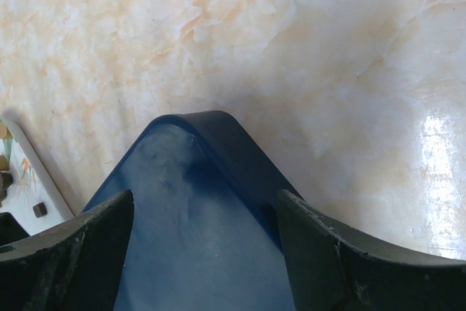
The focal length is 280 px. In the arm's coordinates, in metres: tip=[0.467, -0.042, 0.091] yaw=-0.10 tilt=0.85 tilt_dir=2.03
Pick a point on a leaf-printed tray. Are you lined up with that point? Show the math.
Leaf-printed tray: at (35, 170)
Going straight down, the gripper lands at: (210, 193)
Offset right in the picture ≈ -0.275 m
Offset up in the picture ≈ -0.031 m (measured parallel to the ground, though from here the point appears above the landing spot)
Picture right, in the arm's axes = (cos(yaw), sin(yaw)) = (cos(-0.10), sin(-0.10)) = (0.995, -0.100)
Picture up, in the arm's axes = (-sin(yaw), cos(yaw)) = (0.100, 0.995)
Move = offset right * picture right + offset up * picture up = -0.275 * (0.995, -0.100) + (-0.031) * (0.100, 0.995) = (-0.277, -0.003) m
Target = tip + move = (0.467, -0.042) + (-0.277, -0.003) = (0.190, -0.045) m
Distance to move = sqrt((-0.277)^2 + (-0.003)^2) = 0.277 m
Lined up (within 0.02 m)? 0.277 >= 0.02, so no
